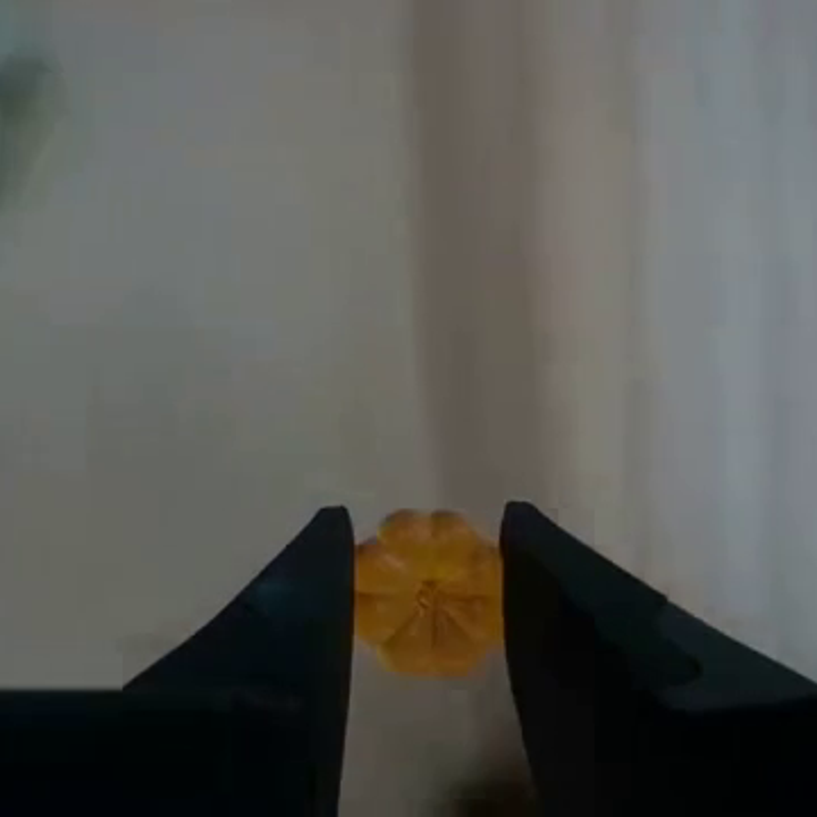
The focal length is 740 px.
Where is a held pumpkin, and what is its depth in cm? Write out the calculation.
Location: (425, 595)
Edges: (428, 511), (428, 675)
Span in the image = 675 - 511 = 164 px
Physical span ~ 2.2 cm
Depth = focal length * physical span / span in the image = 740 * 2.2 / 164 = 9.9 cm
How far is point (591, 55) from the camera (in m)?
0.155
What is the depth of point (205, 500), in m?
0.139
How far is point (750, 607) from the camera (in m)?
0.178
